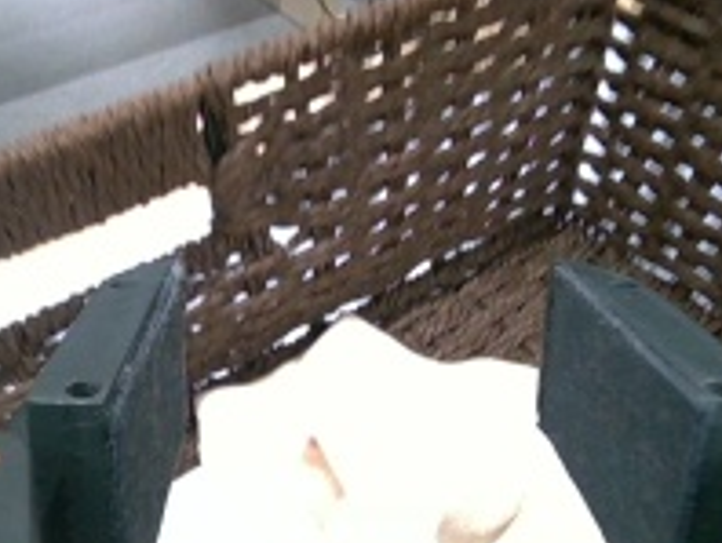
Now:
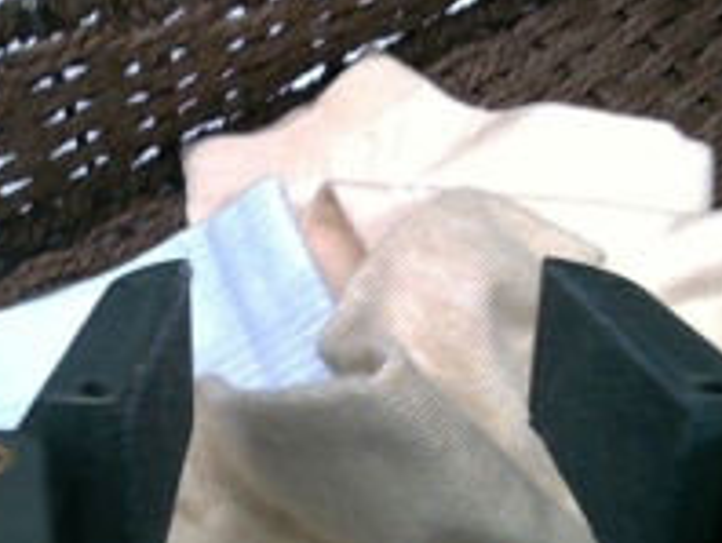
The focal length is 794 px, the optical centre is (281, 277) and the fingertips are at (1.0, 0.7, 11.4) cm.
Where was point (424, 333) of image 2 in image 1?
out of view
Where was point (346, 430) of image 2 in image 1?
out of view
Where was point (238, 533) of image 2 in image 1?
out of view
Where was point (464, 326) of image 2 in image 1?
out of view
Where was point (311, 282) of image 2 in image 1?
[301, 512]
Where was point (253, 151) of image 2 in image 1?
[252, 397]
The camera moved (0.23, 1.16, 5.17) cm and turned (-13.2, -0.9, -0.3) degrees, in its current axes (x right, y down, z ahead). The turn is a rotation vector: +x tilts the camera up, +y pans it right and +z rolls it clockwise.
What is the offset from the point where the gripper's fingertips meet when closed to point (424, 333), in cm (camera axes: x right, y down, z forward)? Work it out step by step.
Same point in image 1: out of view, so can't triangulate
Depth ≈ 13.5 cm
Right of the camera = (x - centre x) * depth / focal length = (424 - 281) * 13.5 / 794 = 2.4 cm
Down from the camera = (y - centre y) * depth / focal length = (333 - 277) * 13.5 / 794 = 1.0 cm
Offset = (right, down, depth) - fingertips = (2.4, 1.0, 13.5) - (1.0, 0.7, 11.4) = (1.4, 0.3, 2.1) cm
Would closing now pinch that exact spot? no
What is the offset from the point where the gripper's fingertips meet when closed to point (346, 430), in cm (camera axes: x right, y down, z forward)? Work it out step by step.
Same point in image 1: out of view, so can't triangulate
Depth ≈ 10.6 cm
Right of the camera = (x - centre x) * depth / focal length = (346 - 281) * 10.6 / 794 = 0.9 cm
Down from the camera = (y - centre y) * depth / focal length = (430 - 277) * 10.6 / 794 = 2.0 cm
Offset = (right, down, depth) - fingertips = (0.9, 2.0, 10.6) - (1.0, 0.7, 11.4) = (-0.1, 1.3, -0.8) cm
Would closing now pinch that exact spot? maybe
